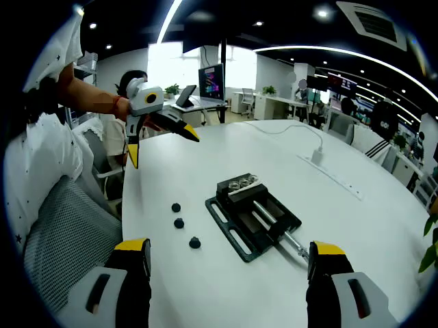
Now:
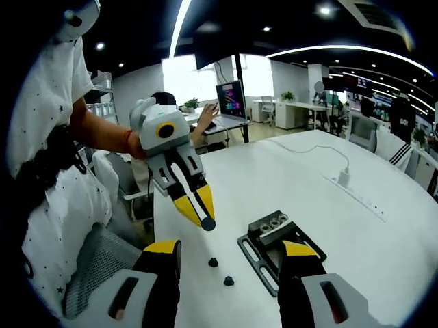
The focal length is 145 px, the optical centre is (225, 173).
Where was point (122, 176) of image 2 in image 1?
[97, 155]
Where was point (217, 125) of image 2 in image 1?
[195, 104]
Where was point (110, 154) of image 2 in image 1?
[87, 132]
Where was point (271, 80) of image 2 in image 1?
[255, 73]
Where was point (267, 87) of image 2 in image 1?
[250, 81]
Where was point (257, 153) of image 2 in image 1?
[231, 131]
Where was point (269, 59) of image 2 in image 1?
[256, 53]
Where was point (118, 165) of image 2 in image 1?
[94, 144]
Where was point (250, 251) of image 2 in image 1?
[218, 212]
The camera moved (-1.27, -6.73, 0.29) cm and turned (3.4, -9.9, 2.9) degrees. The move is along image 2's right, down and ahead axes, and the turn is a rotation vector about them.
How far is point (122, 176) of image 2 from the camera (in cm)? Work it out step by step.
Same point in image 1: (97, 155)
Lens distortion: too large to triangulate
Depth by eye ~ 85.0 cm
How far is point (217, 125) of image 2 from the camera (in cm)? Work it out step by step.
Same point in image 1: (195, 104)
Lens distortion: too large to triangulate
Depth by eye ~ 78.7 cm
